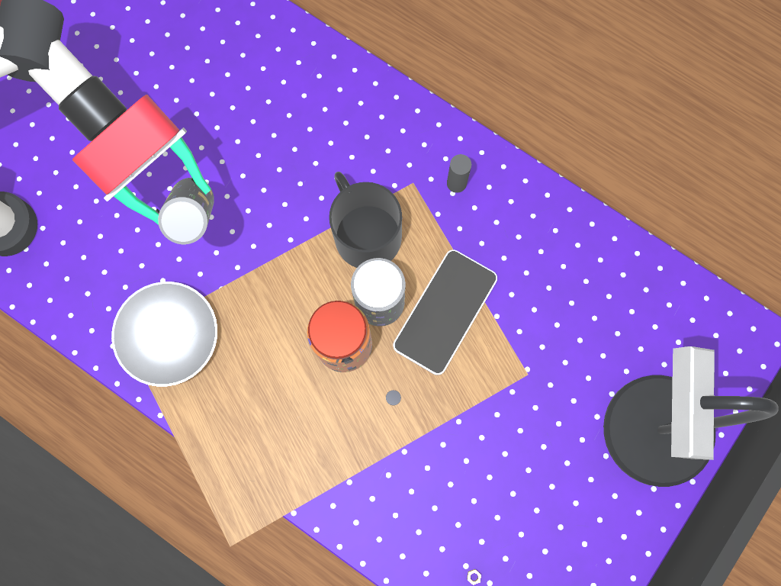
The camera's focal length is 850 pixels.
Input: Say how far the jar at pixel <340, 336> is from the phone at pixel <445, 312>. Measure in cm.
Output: around 18.9 cm
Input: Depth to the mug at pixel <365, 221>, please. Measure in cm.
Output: around 115.7 cm
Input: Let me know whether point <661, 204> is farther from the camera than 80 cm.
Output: yes
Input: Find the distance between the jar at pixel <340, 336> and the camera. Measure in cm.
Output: around 99.4 cm
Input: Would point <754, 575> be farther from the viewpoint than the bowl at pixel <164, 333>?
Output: yes
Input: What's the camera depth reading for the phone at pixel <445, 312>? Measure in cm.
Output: around 112.7 cm
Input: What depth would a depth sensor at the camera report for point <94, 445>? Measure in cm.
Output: around 198.5 cm
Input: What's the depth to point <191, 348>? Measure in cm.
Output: around 112.5 cm
